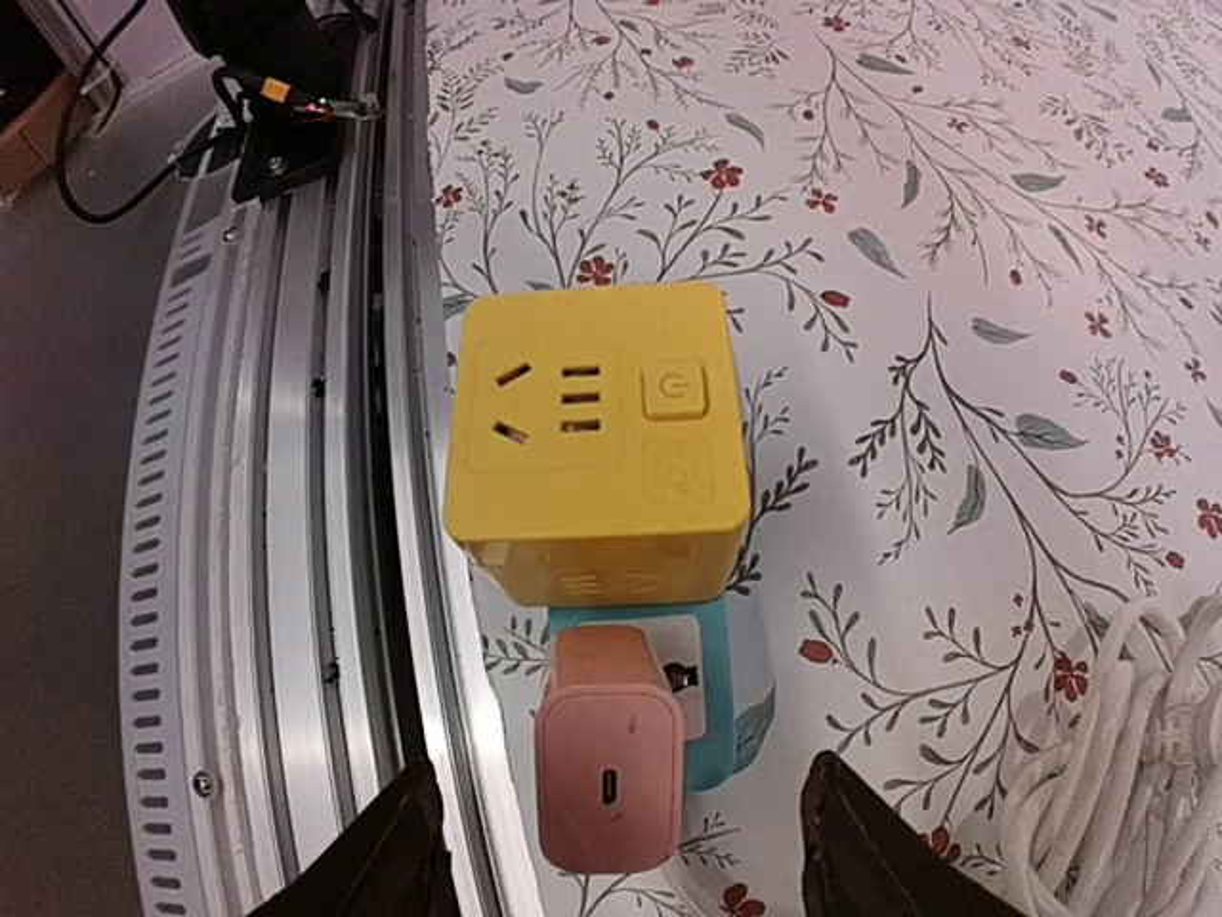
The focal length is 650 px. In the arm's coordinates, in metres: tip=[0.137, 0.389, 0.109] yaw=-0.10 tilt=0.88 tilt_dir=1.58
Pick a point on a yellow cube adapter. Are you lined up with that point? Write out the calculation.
Yellow cube adapter: pixel (600, 491)
Going straight down, the gripper lands at: (635, 783)
Error right in the image ≈ -0.003 m
Error up in the image ≈ 0.054 m
Image right, in the arm's axes = (cos(yaw), sin(yaw)) = (cos(-0.10), sin(-0.10)) = (0.995, -0.100)
Image up, in the arm's axes = (-sin(yaw), cos(yaw)) = (0.100, 0.995)
Move = error right × image right + error up × image up = -0.003 × (0.995, -0.100) + 0.054 × (0.100, 0.995) = (0.002, 0.054) m
New position = tip + move = (0.137, 0.389) + (0.002, 0.054) = (0.139, 0.443) m
Distance to move = √(0.002² + 0.054²) = 0.054 m
Lined up (within 0.02 m)? 0.054 ≥ 0.02, so no
